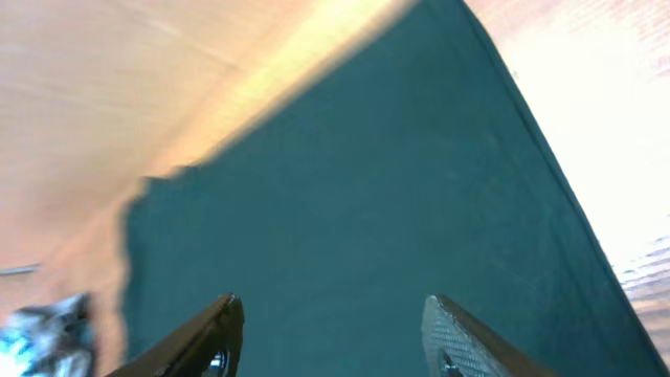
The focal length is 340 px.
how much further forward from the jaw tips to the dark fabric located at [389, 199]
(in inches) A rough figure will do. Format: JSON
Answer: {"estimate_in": 8}
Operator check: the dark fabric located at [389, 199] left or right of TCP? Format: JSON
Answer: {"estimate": "right"}
